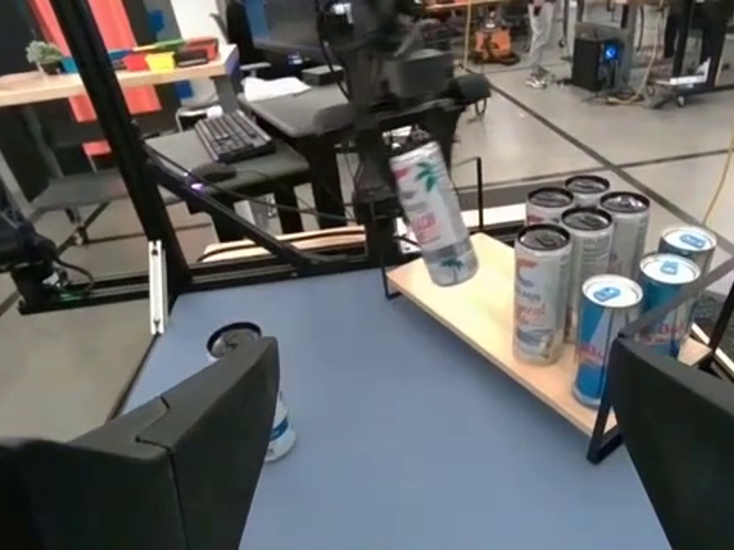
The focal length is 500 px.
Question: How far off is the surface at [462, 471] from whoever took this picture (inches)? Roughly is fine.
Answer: About 20 inches

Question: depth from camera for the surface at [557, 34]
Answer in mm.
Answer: About 5421 millimeters

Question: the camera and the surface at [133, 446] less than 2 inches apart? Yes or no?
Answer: No

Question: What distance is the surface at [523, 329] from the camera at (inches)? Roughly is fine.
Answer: About 21 inches

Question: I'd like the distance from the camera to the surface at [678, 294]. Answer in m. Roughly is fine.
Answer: About 0.44 meters

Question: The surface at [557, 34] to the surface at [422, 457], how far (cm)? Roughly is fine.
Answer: About 606 centimeters

